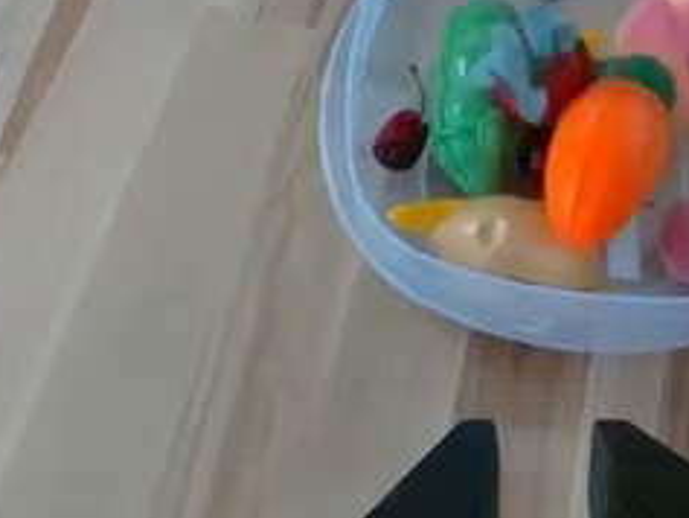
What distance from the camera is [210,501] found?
0.301 m

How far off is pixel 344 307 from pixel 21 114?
0.144 m

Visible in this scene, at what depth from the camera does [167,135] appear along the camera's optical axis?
36.8cm

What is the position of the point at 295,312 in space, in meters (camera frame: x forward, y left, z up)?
(0.332, 0.016, -0.019)

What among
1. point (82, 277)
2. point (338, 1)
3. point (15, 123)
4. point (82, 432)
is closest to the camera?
point (82, 432)

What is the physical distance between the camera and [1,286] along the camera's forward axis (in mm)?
338

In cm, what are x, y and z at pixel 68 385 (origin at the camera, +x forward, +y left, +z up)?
(32.0, 8.9, -4.2)

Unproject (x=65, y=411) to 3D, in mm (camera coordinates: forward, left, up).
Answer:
(316, 89, -50)

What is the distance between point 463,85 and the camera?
1.108ft

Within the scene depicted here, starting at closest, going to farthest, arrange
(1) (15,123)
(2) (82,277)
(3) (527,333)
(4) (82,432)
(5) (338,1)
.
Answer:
(3) (527,333) < (4) (82,432) < (2) (82,277) < (1) (15,123) < (5) (338,1)

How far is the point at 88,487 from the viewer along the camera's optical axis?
304 millimetres

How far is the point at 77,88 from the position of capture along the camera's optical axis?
37.8 centimetres

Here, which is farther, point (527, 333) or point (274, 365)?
point (274, 365)

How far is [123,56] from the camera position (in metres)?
0.386

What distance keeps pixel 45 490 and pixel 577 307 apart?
17.4cm

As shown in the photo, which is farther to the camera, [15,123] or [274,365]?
[15,123]

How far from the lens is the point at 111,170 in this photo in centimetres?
36.0

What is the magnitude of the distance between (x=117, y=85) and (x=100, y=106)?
0.037ft

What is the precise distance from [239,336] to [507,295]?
0.312ft

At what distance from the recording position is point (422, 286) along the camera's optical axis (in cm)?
30.2

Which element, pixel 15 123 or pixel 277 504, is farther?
pixel 15 123

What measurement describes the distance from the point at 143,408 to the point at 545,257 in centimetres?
13.9

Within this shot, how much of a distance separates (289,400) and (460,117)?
0.114 meters
